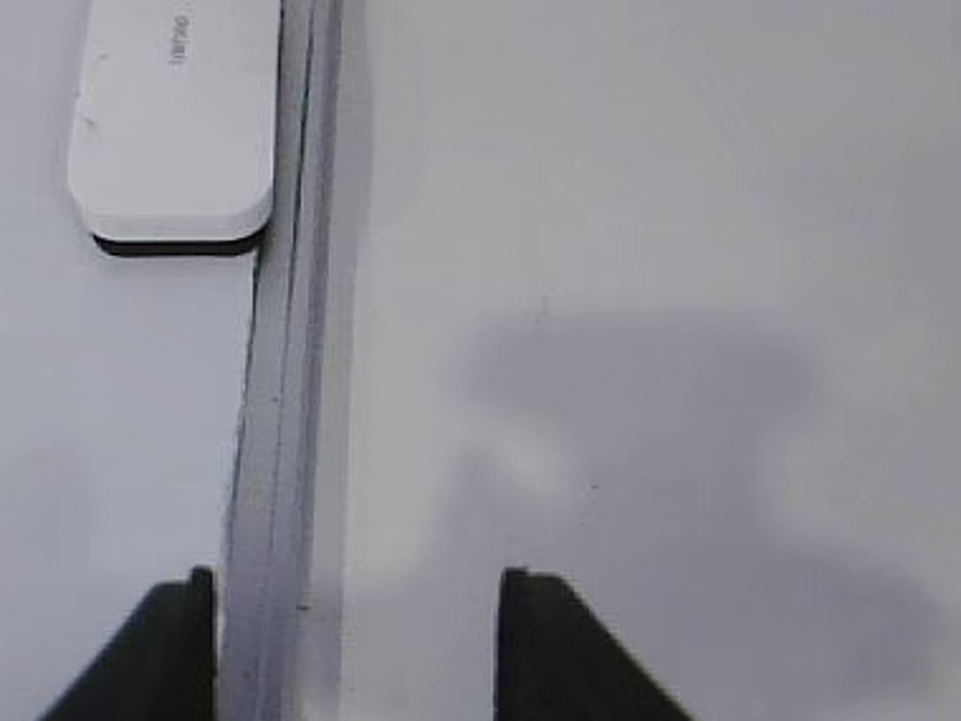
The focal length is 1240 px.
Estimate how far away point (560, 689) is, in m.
0.09
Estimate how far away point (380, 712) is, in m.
0.32
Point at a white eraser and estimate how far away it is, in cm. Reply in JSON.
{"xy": [173, 135], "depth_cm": 37.4}
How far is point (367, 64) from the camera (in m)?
0.46
